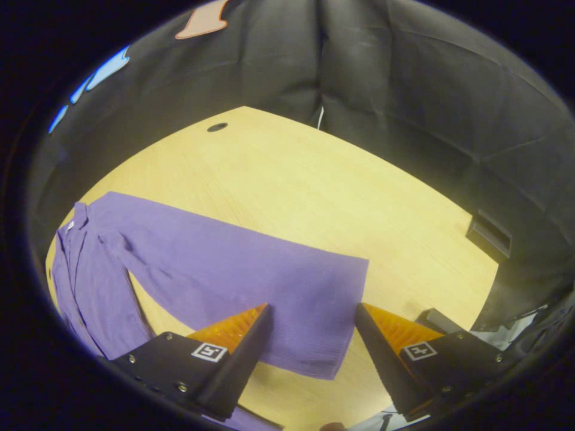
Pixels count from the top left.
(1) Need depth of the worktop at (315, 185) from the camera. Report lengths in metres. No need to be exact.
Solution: 0.24 m or so.
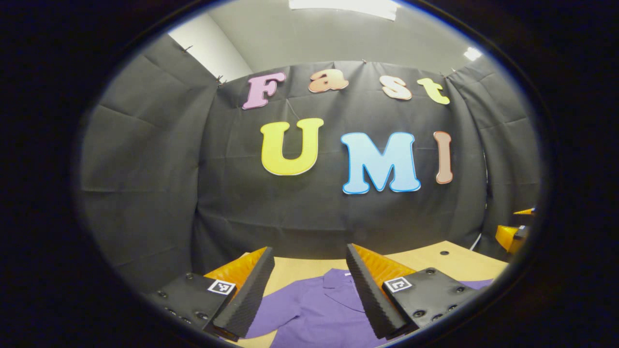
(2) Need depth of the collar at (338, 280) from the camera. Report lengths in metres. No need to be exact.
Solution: 0.48 m or so.
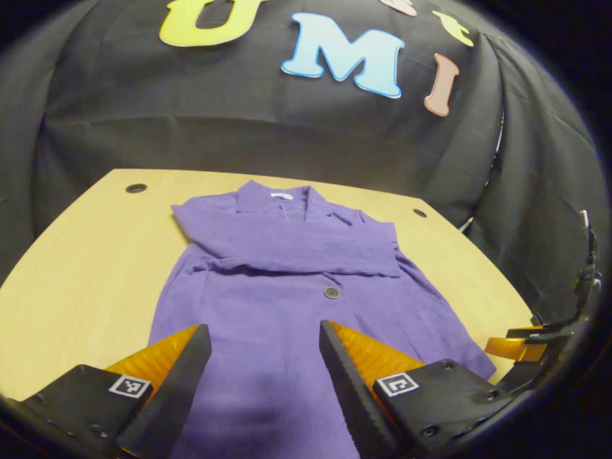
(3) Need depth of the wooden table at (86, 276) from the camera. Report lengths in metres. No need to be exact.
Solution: 0.22 m or so.
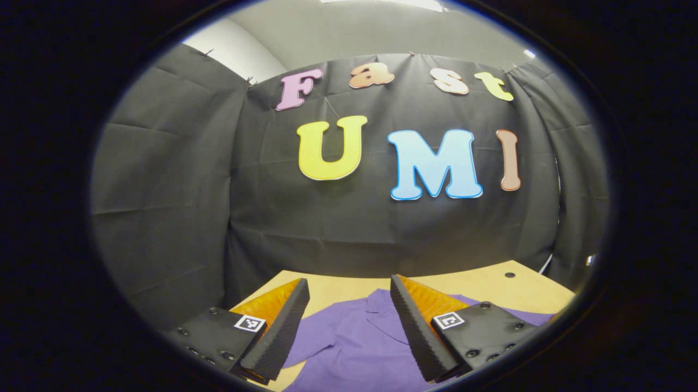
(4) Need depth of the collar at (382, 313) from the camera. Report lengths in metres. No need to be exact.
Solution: 0.43 m or so.
